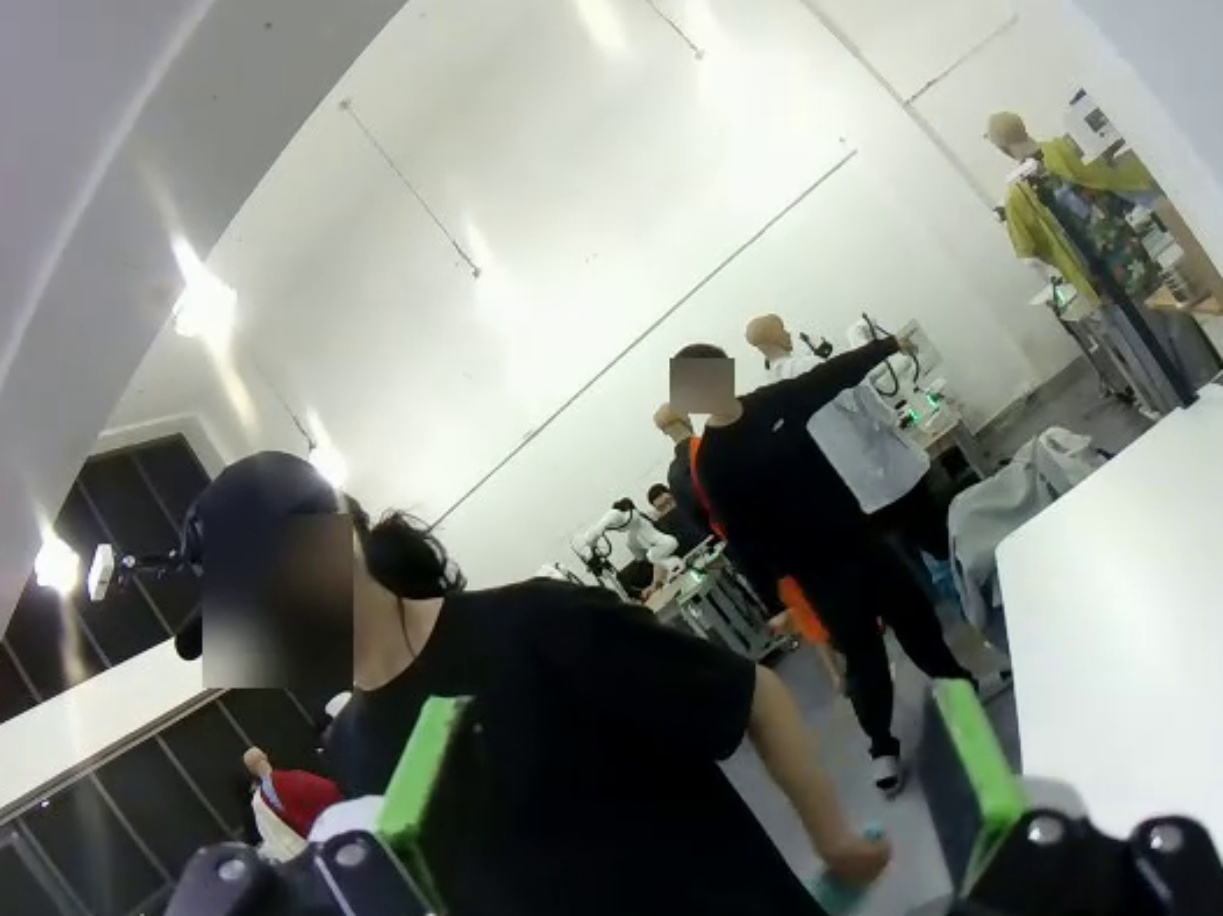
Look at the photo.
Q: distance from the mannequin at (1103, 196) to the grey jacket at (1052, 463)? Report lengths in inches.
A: Close to 52.0 inches.
